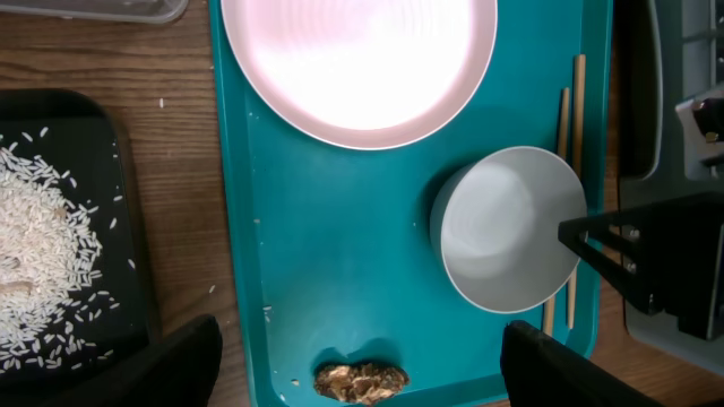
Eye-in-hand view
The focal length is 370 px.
**Question:** Is the teal tray at (x=337, y=265) horizontally offset to the right of the gripper?
A) Yes
B) No
**Answer:** B

**Question:** Up or down: which image direction moves the gripper toward the brown food scrap at (x=358, y=384)?
A) down
B) up
**Answer:** A

**Question:** In image coordinates, must the brown food scrap at (x=358, y=384) move up or down to reach the teal tray at (x=337, y=265)?
A) up
B) down
**Answer:** A

